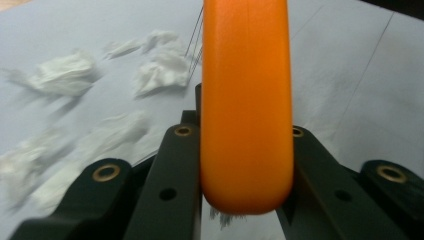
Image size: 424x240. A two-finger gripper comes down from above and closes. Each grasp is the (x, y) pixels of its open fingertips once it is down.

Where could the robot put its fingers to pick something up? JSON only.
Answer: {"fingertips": [[37, 102], [93, 55]]}

